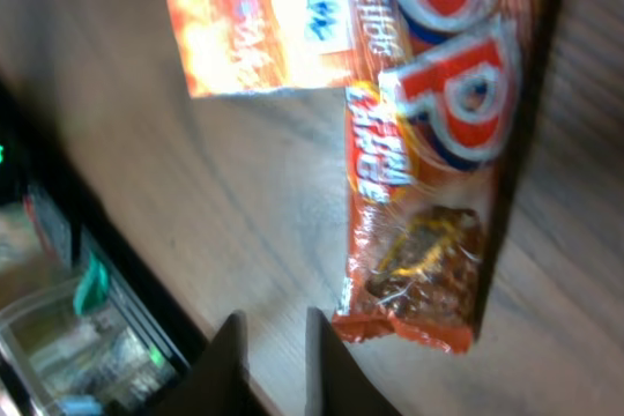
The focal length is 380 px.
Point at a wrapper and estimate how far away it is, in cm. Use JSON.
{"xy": [429, 120], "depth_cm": 9.1}
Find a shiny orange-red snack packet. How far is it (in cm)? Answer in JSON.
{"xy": [259, 45], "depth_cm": 11.4}
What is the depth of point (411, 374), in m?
0.16
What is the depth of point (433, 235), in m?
0.11
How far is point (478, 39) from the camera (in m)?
0.08
